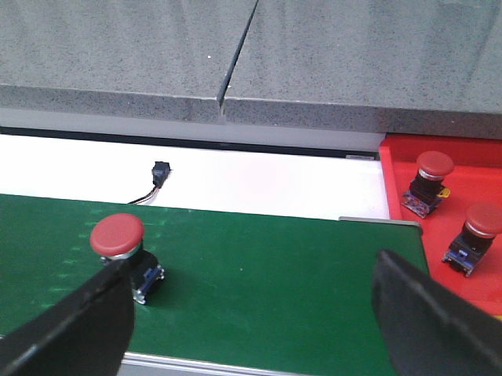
Check the distance from my fingertips to the green conveyor belt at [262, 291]. Round it.

The fingertips are 22 cm from the green conveyor belt.

